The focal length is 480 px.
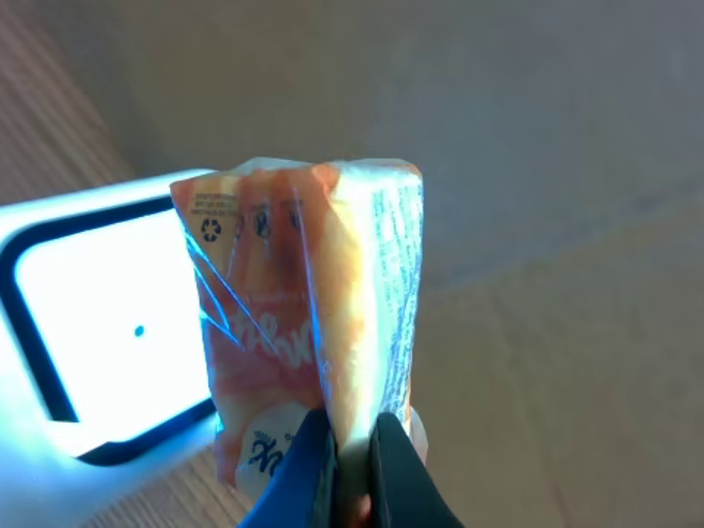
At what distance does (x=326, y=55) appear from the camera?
206 mm

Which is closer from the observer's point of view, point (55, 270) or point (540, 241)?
point (55, 270)

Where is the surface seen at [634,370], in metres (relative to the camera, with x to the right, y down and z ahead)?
(0.115, 0.043, 0.188)

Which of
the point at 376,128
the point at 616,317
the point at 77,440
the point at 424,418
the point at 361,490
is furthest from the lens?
the point at 424,418

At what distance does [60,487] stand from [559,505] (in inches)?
8.22

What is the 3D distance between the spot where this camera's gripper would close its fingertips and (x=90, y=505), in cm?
8.0

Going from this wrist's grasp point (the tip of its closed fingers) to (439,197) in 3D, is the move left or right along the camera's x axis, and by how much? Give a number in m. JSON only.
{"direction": "right", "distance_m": 0.035}

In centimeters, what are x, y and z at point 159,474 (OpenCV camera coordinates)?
(-5.4, 6.0, 13.6)

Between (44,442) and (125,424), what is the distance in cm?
1.9

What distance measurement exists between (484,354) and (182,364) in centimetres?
13.2

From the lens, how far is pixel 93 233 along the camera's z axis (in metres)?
0.143

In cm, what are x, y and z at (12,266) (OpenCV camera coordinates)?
(-9.0, 0.1, 12.9)

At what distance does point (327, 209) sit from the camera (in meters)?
0.072

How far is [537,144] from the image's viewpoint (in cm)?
17.9

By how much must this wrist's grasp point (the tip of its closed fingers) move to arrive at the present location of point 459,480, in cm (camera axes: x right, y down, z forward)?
(5.3, 7.8, 14.9)

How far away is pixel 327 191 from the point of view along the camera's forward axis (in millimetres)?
72

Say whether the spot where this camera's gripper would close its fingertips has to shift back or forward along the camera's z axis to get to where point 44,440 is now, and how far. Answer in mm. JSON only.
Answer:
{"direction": "forward", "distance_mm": 27}

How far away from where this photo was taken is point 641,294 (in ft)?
0.586

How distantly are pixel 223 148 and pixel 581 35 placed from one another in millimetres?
170

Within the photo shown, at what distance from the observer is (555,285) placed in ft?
0.631

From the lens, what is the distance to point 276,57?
0.712 feet

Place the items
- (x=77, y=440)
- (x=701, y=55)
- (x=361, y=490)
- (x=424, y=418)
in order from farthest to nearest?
(x=424, y=418) > (x=701, y=55) > (x=77, y=440) > (x=361, y=490)

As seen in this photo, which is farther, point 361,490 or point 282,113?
point 282,113

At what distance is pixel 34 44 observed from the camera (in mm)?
234

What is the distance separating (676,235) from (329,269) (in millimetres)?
153

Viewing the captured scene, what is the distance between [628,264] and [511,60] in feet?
0.292
